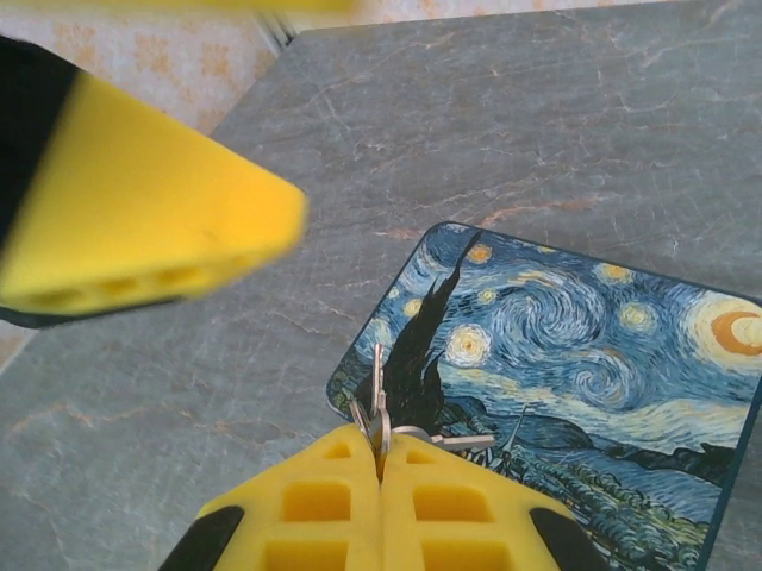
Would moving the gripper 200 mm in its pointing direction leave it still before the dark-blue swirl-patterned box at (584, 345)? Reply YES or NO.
NO
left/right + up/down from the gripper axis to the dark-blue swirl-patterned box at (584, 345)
0.088 m to the right / 0.044 m down
